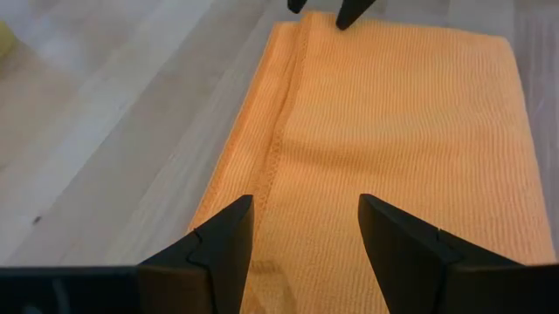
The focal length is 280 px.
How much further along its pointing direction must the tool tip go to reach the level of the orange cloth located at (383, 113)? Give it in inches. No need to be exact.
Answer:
3 inches
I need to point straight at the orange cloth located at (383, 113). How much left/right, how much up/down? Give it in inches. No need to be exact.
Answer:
right: 2 inches, then up: 1 inch
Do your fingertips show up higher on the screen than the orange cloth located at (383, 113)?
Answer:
no
